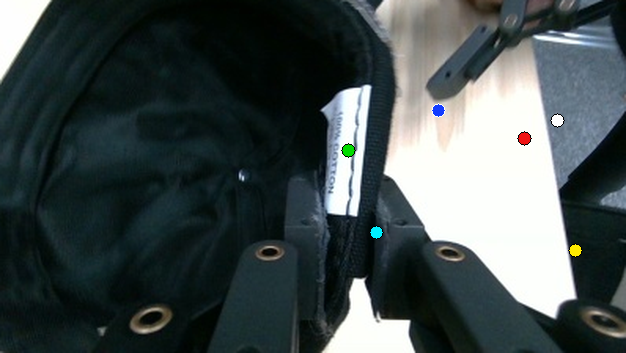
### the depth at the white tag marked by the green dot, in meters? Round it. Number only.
0.09

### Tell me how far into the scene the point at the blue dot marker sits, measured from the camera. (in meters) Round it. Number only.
0.23

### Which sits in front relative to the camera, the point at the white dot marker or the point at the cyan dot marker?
point at the cyan dot marker

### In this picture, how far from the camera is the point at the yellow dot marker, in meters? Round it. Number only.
0.39

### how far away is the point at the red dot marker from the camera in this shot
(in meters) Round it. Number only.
0.22

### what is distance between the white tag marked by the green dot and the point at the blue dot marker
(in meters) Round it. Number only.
0.16

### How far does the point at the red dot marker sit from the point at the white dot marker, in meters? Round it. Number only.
1.05

